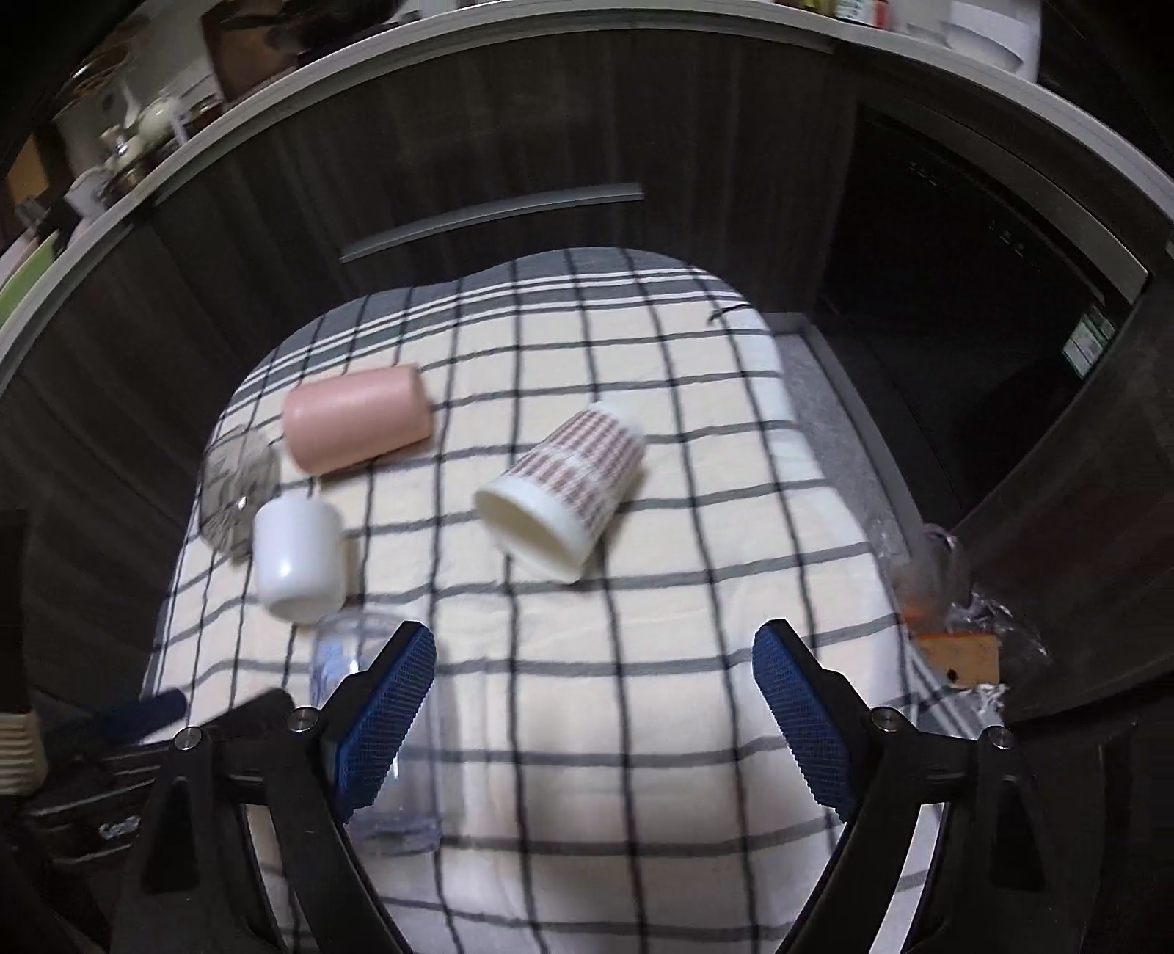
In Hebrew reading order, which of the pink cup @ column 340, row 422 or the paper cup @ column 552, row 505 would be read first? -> the paper cup
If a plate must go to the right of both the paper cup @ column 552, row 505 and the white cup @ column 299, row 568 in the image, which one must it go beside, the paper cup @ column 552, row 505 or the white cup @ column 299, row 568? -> the paper cup
